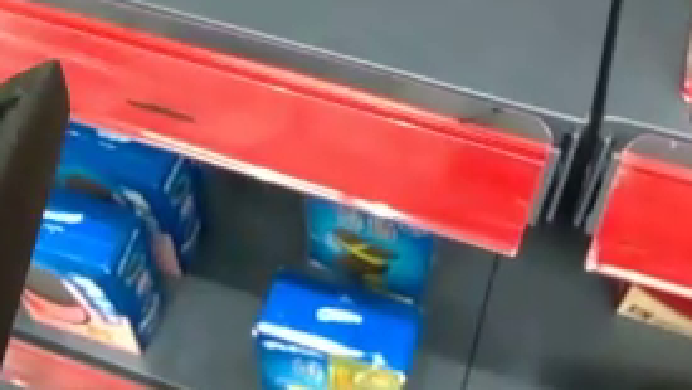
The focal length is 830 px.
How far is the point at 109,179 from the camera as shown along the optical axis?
0.57 m

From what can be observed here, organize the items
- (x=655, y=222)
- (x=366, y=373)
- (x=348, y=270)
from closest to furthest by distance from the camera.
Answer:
(x=655, y=222)
(x=366, y=373)
(x=348, y=270)

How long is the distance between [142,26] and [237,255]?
409 millimetres

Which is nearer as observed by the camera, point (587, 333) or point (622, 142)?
point (622, 142)

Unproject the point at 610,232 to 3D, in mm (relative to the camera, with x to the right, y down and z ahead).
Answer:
(83, 11, 260)

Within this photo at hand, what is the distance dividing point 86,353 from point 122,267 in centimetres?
11.4

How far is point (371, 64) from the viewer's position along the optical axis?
0.27m

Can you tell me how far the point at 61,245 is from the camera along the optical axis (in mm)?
548

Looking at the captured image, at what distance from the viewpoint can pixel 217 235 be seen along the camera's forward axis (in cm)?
68.8

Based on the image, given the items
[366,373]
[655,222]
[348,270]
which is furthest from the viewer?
[348,270]

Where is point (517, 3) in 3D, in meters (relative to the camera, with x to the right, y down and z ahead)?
(0.061, -0.069, 0.289)

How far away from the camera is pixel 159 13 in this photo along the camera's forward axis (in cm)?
28.0

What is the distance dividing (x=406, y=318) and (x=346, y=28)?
285 millimetres

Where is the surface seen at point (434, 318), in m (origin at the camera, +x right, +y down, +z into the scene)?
(0.070, 0.097, 0.665)

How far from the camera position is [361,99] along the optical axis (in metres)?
0.26

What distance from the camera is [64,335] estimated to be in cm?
63.5

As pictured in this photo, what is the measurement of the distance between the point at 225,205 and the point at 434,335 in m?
0.20

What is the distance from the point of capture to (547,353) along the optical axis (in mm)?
651

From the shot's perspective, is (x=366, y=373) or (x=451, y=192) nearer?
(x=451, y=192)

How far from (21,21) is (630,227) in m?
0.22

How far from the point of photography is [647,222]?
10.02 inches

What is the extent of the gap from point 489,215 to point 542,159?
0.087ft
